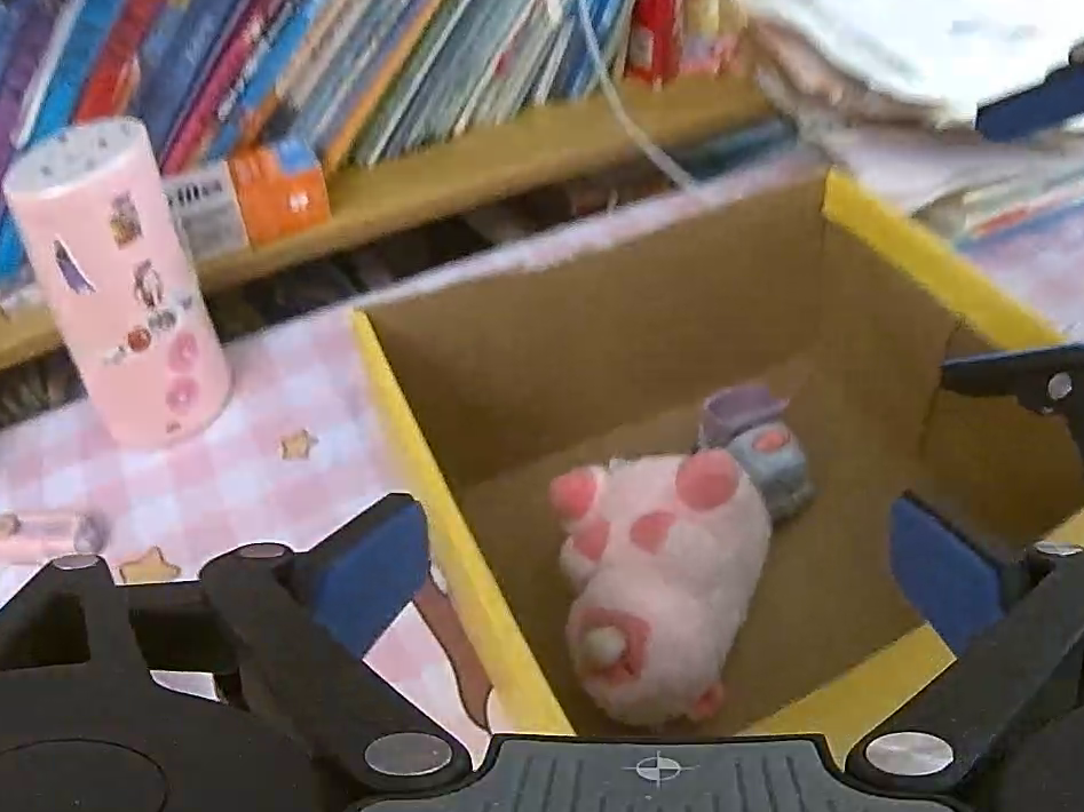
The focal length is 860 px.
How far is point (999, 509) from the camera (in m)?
0.362
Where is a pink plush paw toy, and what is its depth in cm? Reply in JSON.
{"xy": [661, 573], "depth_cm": 28.8}
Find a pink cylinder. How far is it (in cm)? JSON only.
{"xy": [117, 281], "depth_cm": 35.2}
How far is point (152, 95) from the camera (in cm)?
46.2
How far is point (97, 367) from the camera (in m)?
0.371
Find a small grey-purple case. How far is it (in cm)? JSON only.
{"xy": [764, 447], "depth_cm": 37.3}
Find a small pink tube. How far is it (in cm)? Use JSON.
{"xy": [48, 527], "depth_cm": 34.2}
